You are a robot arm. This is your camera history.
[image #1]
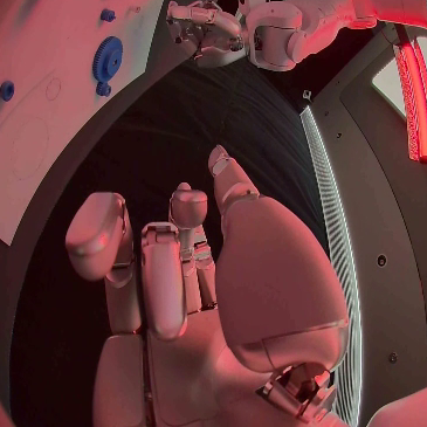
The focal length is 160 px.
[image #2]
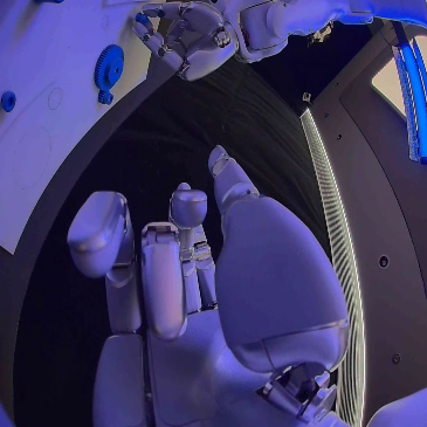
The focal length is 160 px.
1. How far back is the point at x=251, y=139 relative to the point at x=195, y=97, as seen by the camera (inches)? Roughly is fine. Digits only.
8
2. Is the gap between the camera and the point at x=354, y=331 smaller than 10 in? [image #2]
No
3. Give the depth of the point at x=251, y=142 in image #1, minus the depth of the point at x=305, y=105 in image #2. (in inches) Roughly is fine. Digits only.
-46
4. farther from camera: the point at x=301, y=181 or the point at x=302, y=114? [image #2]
point at x=302, y=114
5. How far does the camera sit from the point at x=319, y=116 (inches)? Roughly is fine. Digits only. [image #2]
81
